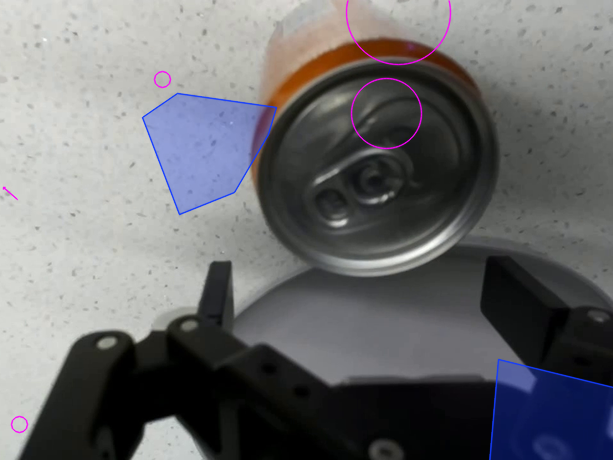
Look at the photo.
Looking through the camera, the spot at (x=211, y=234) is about 23 centimeters away.
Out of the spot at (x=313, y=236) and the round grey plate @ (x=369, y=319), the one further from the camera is the round grey plate @ (x=369, y=319).
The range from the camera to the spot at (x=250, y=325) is 26 centimeters.
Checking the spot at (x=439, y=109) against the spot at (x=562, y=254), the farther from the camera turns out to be the spot at (x=562, y=254).
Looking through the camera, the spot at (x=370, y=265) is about 12 centimeters away.
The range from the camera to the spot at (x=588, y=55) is 20 centimeters.
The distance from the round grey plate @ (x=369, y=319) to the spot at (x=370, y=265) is 15 centimeters.
